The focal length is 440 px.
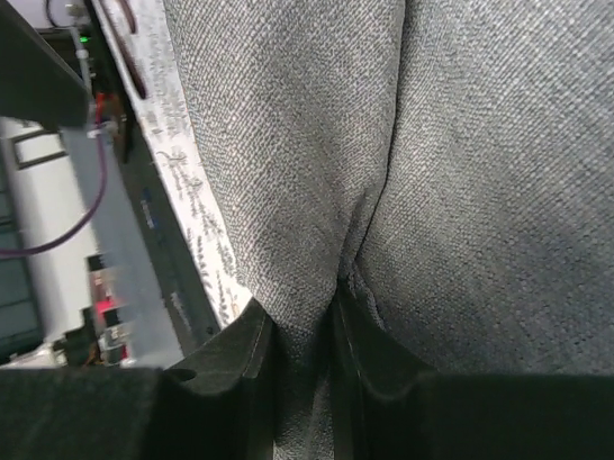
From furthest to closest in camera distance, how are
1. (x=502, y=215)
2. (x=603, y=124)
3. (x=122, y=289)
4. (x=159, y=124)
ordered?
(x=122, y=289) > (x=159, y=124) > (x=502, y=215) > (x=603, y=124)

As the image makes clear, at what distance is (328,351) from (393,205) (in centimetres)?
4.3

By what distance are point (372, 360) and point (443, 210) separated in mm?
46

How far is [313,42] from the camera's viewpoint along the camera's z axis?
0.298 ft

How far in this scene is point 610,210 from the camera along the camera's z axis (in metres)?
0.078

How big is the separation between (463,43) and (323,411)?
0.314ft

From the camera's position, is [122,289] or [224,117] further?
[122,289]

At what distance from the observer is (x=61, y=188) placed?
2.268 metres

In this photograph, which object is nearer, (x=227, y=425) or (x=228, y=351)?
(x=227, y=425)

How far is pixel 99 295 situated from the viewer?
32.61 inches

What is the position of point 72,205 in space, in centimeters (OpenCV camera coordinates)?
(-120.8, -12.8, 227.6)

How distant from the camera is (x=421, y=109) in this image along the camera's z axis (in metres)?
0.109

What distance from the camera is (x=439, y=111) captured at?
0.104 metres

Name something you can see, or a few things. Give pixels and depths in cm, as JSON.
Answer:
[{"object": "napkin", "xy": [306, 325], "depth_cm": 10.6}]

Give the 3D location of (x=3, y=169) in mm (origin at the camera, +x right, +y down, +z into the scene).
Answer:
(-1597, -320, 2323)

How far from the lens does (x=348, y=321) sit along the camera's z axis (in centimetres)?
10.5

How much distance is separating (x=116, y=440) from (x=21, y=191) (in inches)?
102.45

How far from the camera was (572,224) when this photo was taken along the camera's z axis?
0.274 ft
